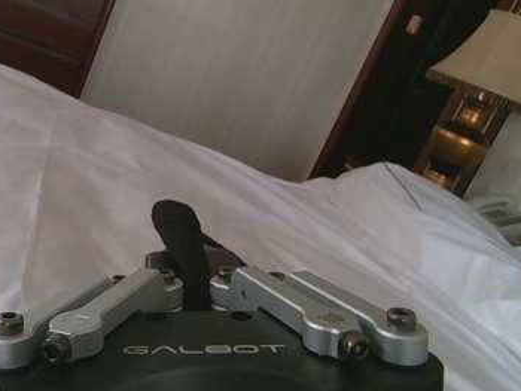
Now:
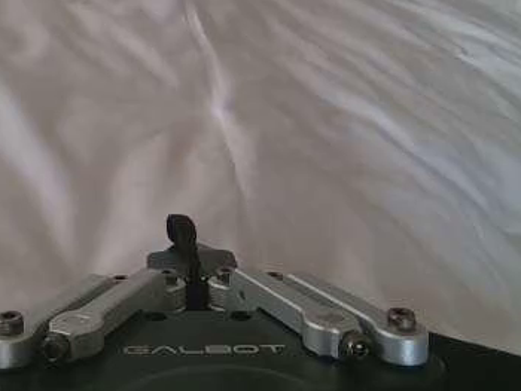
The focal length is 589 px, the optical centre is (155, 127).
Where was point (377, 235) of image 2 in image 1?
out of view
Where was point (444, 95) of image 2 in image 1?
out of view
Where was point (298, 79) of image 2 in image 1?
out of view
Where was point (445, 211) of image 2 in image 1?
out of view
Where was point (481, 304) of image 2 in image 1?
out of view
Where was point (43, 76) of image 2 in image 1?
out of view
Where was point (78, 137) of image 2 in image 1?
out of view
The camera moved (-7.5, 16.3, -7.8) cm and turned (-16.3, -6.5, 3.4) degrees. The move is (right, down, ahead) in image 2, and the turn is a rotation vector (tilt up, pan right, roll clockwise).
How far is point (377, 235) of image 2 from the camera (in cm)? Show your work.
Same point in image 1: out of view, so can't triangulate
Depth by eye ≈ 33.0 cm
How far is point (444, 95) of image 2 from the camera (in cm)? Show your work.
Same point in image 1: out of view, so can't triangulate
Depth by eye ≈ 54.7 cm
